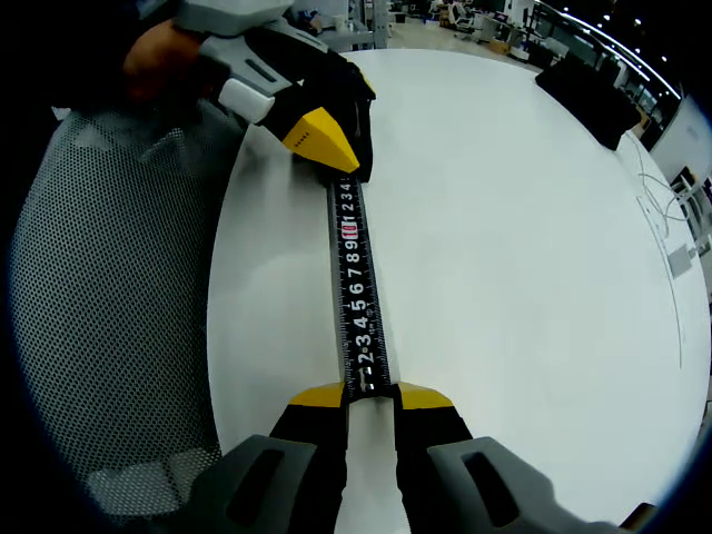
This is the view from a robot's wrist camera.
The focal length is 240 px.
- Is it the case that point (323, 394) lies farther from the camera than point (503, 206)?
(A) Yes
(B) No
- B
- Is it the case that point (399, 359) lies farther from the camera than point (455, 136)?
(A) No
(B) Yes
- A
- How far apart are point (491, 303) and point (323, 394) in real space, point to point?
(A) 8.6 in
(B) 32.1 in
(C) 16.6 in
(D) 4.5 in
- D
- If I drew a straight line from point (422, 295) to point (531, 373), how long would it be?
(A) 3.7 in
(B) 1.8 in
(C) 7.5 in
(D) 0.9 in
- A
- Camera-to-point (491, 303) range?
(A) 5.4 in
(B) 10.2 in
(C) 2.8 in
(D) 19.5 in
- A
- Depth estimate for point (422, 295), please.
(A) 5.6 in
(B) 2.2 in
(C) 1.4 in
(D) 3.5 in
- A
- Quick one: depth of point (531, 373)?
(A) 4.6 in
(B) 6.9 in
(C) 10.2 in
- A
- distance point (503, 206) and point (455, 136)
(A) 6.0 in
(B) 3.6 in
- B
